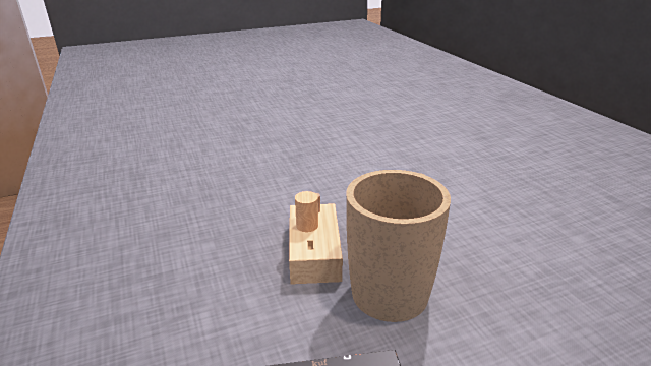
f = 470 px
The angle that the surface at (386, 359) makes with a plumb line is 90°.
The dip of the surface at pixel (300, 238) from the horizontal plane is 0°.
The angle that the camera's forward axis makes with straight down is 60°.
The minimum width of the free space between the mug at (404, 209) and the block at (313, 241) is 7 mm.
